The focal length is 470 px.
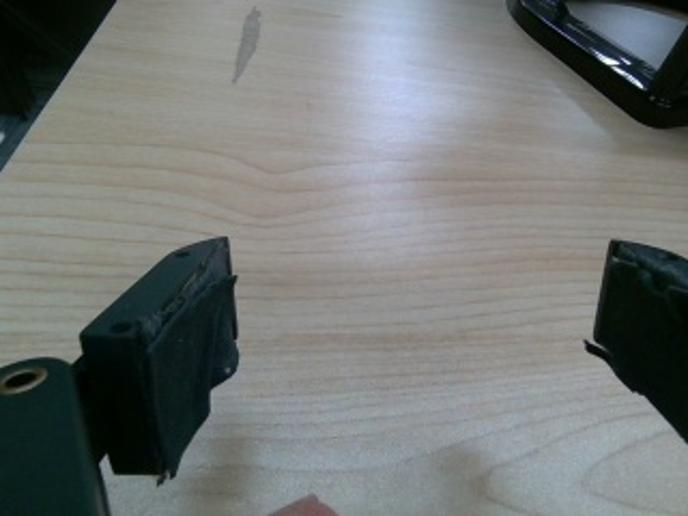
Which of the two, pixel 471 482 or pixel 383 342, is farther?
pixel 383 342

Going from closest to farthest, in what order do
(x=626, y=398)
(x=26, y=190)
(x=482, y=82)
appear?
(x=626, y=398), (x=26, y=190), (x=482, y=82)

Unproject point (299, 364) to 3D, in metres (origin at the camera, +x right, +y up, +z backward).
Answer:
(-0.012, -0.029, -0.129)

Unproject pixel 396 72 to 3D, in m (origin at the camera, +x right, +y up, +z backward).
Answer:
(0.029, 0.102, -0.253)

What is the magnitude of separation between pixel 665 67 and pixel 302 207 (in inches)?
8.39

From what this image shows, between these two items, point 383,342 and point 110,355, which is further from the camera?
point 383,342

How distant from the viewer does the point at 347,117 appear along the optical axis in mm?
216

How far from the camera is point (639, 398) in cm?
13.3

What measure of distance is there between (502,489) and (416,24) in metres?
0.282

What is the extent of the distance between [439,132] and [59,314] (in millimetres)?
168

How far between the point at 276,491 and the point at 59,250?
3.88 inches

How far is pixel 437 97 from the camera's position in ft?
0.785

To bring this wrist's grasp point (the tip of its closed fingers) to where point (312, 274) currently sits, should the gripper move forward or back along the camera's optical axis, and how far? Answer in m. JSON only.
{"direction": "forward", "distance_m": 0.040}

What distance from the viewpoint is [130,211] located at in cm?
16.1

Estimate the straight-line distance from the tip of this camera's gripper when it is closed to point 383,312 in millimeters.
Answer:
37

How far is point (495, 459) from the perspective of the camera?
117 millimetres

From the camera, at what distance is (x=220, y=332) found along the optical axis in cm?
8.9

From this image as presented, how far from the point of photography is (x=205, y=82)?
0.724ft

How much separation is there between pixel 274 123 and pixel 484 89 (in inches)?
4.82

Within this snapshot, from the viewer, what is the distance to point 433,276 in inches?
6.16

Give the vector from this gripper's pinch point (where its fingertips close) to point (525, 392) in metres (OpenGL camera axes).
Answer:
(0.036, -0.036, -0.020)

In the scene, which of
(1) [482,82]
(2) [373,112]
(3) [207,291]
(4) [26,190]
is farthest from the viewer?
(1) [482,82]

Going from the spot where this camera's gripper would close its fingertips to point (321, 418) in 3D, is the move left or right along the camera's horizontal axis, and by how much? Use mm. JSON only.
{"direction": "left", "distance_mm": 22}

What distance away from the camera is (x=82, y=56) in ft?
0.731

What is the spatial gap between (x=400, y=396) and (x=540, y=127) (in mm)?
172

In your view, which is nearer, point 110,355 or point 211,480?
point 110,355

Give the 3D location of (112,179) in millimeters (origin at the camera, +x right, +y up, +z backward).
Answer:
(-82, 28, -170)
